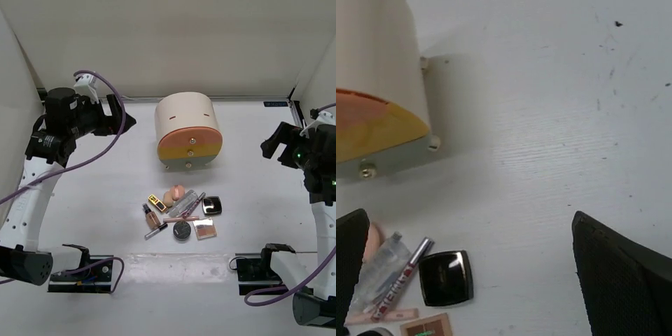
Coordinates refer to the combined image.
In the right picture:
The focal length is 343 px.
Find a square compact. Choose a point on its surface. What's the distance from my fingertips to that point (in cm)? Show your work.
Where the fingertips would meet: at (469, 217), depth: about 14.9 cm
Square compact: at (445, 277), depth: about 43.7 cm
Forward = object depth - fingertip depth = 43.7 - 14.9 = 28.8 cm
Right of the fingertips: about -4.3 cm
Down from the fingertips: about 10.9 cm
Straight-line distance = sqrt(forward^2 + right^2 + down^2) = sqrt(28.8^2 + (-4.3)^2 + 10.9^2) = 31.1 cm
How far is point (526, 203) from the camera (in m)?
0.436
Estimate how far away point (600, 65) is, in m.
0.433
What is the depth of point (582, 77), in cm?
43.8
